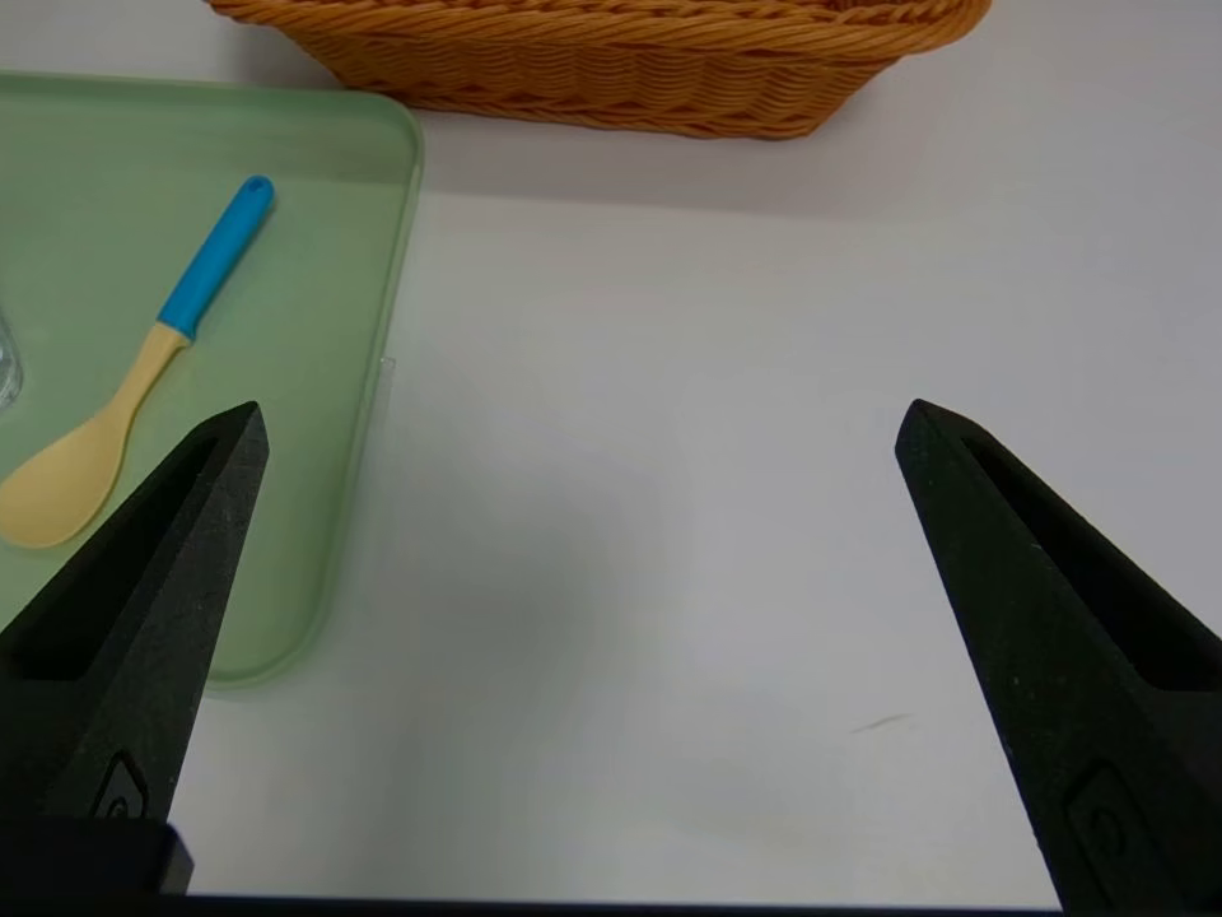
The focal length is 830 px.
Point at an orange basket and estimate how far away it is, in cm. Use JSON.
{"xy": [702, 68], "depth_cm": 31.9}
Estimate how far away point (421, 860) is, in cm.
27.5
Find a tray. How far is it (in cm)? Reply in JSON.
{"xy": [120, 157], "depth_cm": 38.9}
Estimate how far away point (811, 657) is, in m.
0.290
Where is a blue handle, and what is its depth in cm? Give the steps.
Position in the image: (222, 250)
Endpoints: (174, 328), (263, 177)
Size in pixels = sqrt((263 - 174)**2 + (328 - 177)**2) = 175 px
Actual size ~ 7.7 cm
Distance = focal length * actual size / size in pixels = 830 * 7.7 / 175 = 36.5 cm
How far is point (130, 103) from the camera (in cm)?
39.8
